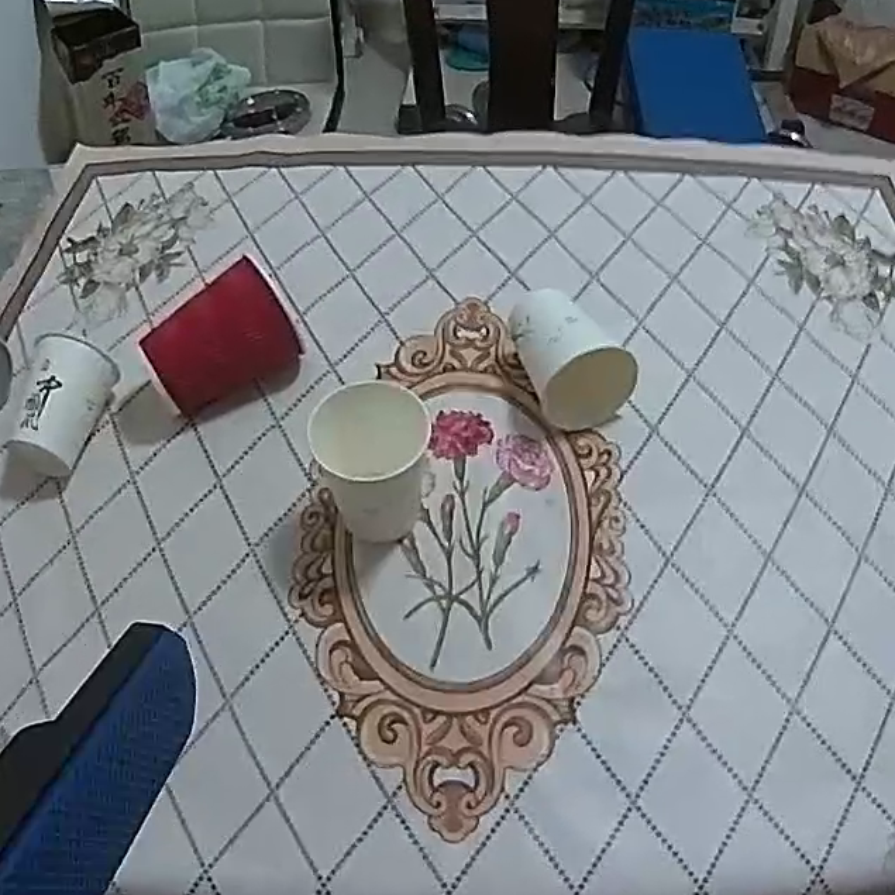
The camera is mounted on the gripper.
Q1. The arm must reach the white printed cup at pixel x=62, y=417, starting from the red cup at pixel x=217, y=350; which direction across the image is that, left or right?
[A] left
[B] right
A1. A

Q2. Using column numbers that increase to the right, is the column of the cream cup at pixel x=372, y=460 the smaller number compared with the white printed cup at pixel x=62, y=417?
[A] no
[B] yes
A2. A

